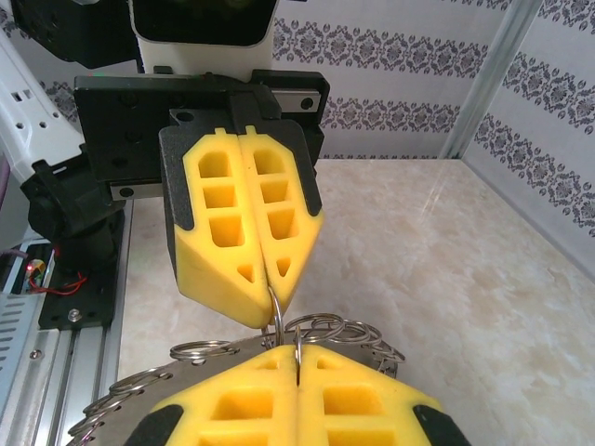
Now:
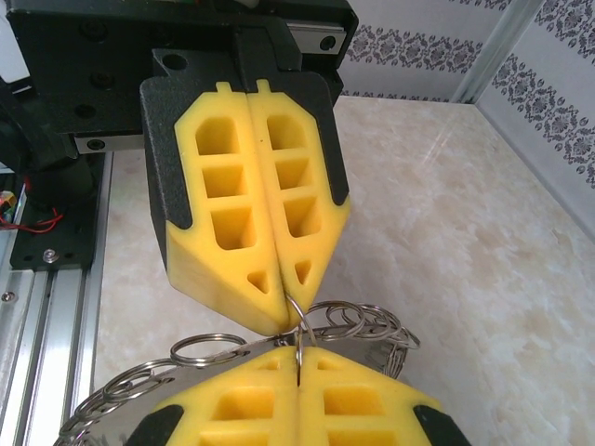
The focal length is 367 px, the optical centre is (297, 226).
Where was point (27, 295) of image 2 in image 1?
[52, 353]
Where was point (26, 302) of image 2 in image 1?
[51, 359]
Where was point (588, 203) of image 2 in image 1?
[579, 241]
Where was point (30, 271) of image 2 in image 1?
[56, 330]
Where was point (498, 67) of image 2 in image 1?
[477, 125]
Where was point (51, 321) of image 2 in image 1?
[74, 376]
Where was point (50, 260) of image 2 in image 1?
[74, 319]
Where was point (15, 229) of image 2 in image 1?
[44, 292]
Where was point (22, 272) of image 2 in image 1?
[49, 332]
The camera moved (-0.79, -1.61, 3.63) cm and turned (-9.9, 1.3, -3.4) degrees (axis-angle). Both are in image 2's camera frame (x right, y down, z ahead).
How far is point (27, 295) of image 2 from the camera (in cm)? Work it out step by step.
Match in image 1: (52, 353)
Lens distortion: small
Without the rotation = (52, 353) rotated by (9.9, -1.3, 3.4) degrees = (45, 272)
Disparity in y = 272 - 295 = -23 px
Pixels from centre = 272 - 226 = 46 px
Depth = (focal length * move down - pixels from centre * move ahead) / disparity = (367 * (-1.61) - 46 * 3.63) / (-23) = (-590.87 - 166.98) / (-23) = -757.85 / (-23) = 33.0 cm
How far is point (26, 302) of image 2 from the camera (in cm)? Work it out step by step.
Match in image 1: (51, 359)
Lens distortion: small
Without the rotation = (51, 359) rotated by (9.9, -1.3, 3.4) degrees = (44, 278)
Disparity in y = 278 - 302 = -24 px
Pixels from centre = 278 - 226 = 52 px
Depth = (focal length * move down - pixels from centre * move ahead) / disparity = (367 * (-1.61) - 52 * 3.63) / (-24) = (-590.87 - 188.76) / (-24) = -779.63 / (-24) = 32.5 cm
